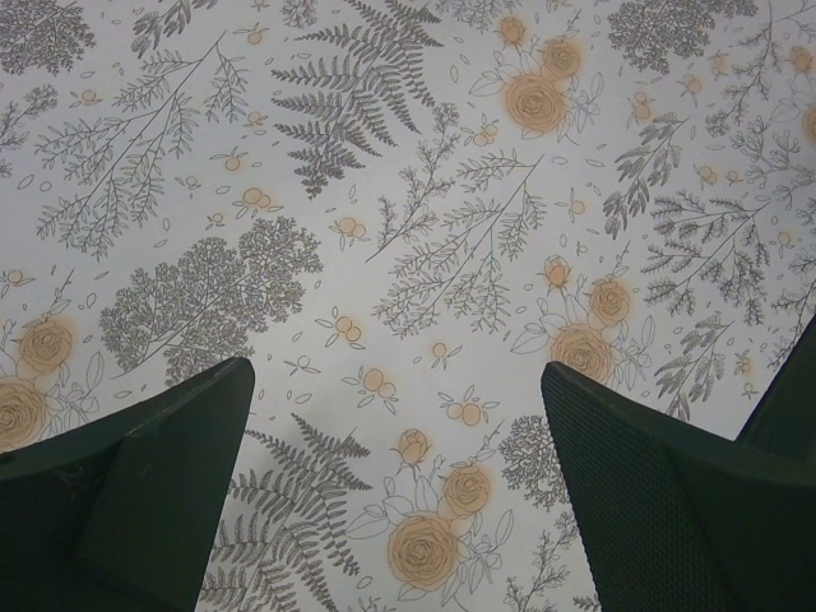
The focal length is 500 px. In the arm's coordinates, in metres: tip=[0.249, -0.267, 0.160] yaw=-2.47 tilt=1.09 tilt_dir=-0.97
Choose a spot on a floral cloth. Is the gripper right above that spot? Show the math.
Floral cloth: at (406, 203)
Going straight down, the gripper lands at: (362, 393)
Gap right in the image ~ 0.024 m
Gap up in the image ~ 0.117 m
Image right, in the arm's axes = (cos(yaw), sin(yaw)) = (cos(-2.47), sin(-2.47)) = (-0.783, -0.622)
Image up, in the arm's axes = (-sin(yaw), cos(yaw)) = (0.622, -0.783)
Move = gap right * image right + gap up * image up = 0.024 * (-0.783, -0.622) + 0.117 * (0.622, -0.783) = (0.054, -0.107) m
Target = tip + move = (0.249, -0.267) + (0.054, -0.107) = (0.303, -0.374) m
Length of the move = sqrt(0.054**2 + (-0.107)**2) = 0.120 m
Lined up (within 0.02 m)? 0.120 >= 0.02, so no
